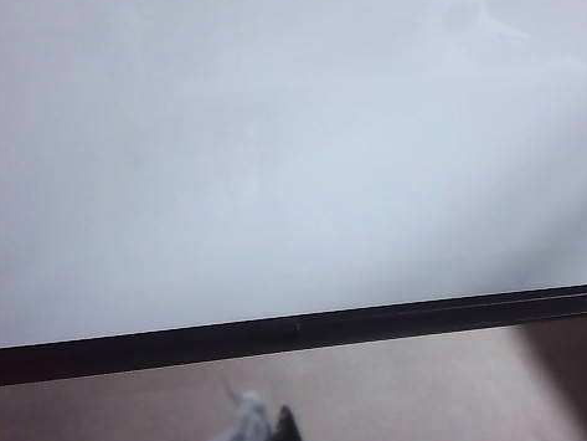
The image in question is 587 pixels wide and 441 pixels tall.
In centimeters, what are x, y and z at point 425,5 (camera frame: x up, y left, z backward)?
(14.0, -8.6, -36.1)

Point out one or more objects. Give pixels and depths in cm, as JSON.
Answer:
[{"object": "whiteboard", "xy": [227, 126], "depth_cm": 38.8}]

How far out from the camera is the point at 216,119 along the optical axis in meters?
0.384

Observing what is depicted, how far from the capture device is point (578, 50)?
1.288ft

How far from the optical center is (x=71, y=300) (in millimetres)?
444

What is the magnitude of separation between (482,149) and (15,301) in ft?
1.217

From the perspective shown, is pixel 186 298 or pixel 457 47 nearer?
pixel 457 47

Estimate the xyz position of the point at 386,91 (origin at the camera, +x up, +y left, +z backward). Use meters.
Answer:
(0.091, -0.065, -0.389)

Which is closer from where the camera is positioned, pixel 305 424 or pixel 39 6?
pixel 39 6

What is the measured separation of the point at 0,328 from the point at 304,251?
24.0 cm

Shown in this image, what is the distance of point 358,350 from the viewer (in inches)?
58.13

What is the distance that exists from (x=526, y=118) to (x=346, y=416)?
1019mm

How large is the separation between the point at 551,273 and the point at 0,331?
0.456 meters

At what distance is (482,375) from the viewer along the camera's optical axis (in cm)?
138.2

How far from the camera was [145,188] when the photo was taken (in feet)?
1.327

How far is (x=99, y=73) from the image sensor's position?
0.358 m

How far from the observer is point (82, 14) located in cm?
33.8

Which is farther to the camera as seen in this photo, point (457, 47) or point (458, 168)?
point (458, 168)
